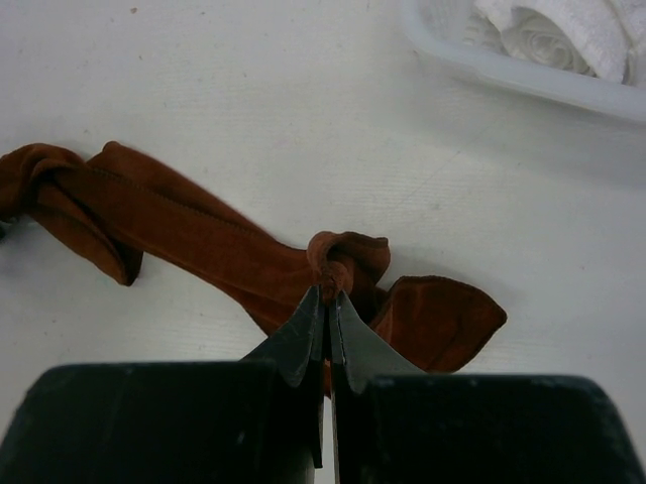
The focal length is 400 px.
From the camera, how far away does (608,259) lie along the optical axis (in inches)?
12.39

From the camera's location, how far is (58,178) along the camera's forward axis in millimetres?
363

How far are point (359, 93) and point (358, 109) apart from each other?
0.047ft

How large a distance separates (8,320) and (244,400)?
1.587 ft

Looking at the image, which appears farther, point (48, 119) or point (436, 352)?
point (48, 119)

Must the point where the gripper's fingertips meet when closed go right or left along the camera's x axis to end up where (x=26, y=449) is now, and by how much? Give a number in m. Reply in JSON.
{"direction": "left", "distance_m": 0.022}

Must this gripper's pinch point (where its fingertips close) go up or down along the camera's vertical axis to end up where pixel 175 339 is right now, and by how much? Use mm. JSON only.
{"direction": "down", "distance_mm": 67}

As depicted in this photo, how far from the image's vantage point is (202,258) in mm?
354

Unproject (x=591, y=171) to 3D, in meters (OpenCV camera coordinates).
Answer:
(0.211, -0.062, 0.317)

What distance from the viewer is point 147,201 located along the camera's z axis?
0.357 meters

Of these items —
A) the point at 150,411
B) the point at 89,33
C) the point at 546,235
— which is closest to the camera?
the point at 150,411

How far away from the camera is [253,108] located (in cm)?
35.9

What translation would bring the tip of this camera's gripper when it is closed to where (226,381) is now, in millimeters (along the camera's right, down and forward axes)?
(-7, -7, -116)

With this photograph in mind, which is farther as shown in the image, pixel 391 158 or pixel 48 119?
pixel 48 119

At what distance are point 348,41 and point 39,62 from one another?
1.017 feet

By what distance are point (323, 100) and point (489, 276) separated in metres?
0.208

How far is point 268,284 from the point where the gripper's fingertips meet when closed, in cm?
20.0

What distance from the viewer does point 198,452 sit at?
3.0 centimetres

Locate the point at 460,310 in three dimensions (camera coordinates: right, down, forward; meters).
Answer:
(0.107, 0.051, 0.326)

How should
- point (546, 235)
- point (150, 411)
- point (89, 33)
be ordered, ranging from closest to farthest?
1. point (150, 411)
2. point (546, 235)
3. point (89, 33)

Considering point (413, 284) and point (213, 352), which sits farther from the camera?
point (213, 352)

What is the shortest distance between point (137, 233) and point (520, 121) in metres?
0.346

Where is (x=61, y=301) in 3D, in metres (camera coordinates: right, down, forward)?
(-0.265, 0.053, 0.385)

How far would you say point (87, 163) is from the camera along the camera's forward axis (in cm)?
36.7

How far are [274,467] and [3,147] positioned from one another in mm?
496

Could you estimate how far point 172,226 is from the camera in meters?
0.357

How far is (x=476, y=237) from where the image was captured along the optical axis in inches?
12.97
